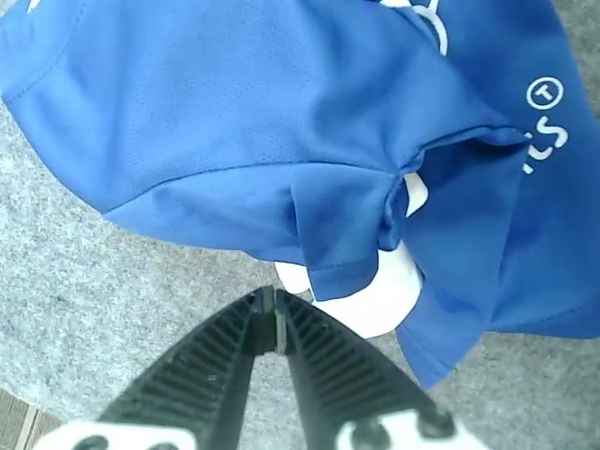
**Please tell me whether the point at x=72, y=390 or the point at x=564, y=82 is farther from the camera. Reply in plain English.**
Between the point at x=72, y=390 and the point at x=564, y=82, the more distant from the lens is the point at x=72, y=390.

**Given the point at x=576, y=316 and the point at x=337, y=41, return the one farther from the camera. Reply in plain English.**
Out of the point at x=576, y=316 and the point at x=337, y=41, the one further from the camera is the point at x=576, y=316.

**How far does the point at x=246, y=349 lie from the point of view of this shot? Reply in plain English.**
The distance from the camera to the point at x=246, y=349 is 10.7 cm.

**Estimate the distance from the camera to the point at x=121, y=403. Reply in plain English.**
The distance between the lens and the point at x=121, y=403 is 8.3 cm.

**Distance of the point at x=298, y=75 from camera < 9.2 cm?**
No

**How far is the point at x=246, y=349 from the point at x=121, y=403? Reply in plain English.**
The estimated distance from the point at x=121, y=403 to the point at x=246, y=349 is 3.3 cm.

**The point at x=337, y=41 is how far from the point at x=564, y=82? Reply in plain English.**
The Euclidean distance from the point at x=564, y=82 to the point at x=337, y=41 measures 10.1 cm.

